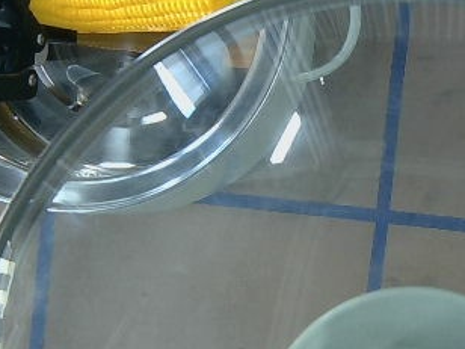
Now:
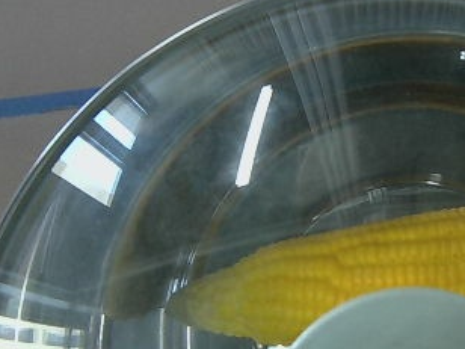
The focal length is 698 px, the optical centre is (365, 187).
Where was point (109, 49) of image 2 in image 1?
out of view
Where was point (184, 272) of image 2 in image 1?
out of view
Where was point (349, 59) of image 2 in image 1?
out of view
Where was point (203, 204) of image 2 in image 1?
out of view
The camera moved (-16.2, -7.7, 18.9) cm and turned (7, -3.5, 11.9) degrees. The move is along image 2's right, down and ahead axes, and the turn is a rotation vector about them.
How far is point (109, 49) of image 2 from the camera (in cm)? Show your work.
In image 1: out of view, so can't triangulate
Estimated depth: about 35.2 cm
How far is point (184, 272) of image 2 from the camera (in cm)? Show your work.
In image 1: out of view, so can't triangulate
Estimated depth: about 23.7 cm
